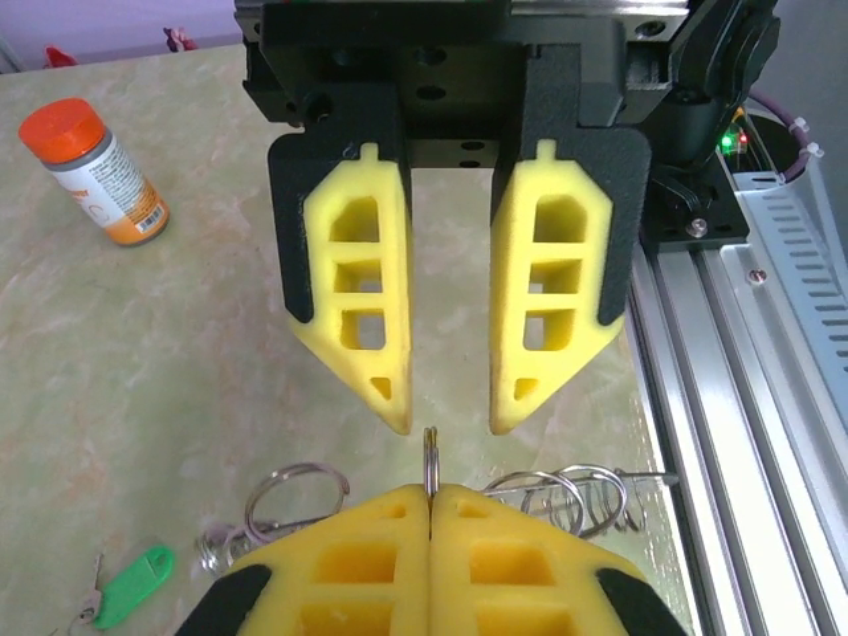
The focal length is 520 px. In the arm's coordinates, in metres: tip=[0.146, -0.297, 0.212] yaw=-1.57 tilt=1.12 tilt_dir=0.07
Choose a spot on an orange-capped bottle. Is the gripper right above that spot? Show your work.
Orange-capped bottle: at (93, 174)
Spot straight below the gripper: (491, 603)
Gap right in the picture ~ -0.271 m
Gap up in the picture ~ 0.270 m
Picture right, in the arm's axes = (cos(yaw), sin(yaw)) = (cos(-1.57), sin(-1.57)) = (0.001, -1.000)
Picture up, in the arm's axes = (-sin(yaw), cos(yaw)) = (1.000, 0.001)
Move = gap right * picture right + gap up * picture up = -0.271 * (0.001, -1.000) + 0.270 * (1.000, 0.001) = (0.270, 0.271) m
Goal = tip + move = (0.146, -0.297) + (0.270, 0.271) = (0.416, -0.026) m
Distance to move = sqrt(0.270**2 + 0.271**2) = 0.383 m
Lined up (within 0.02 m)? 0.383 >= 0.02, so no
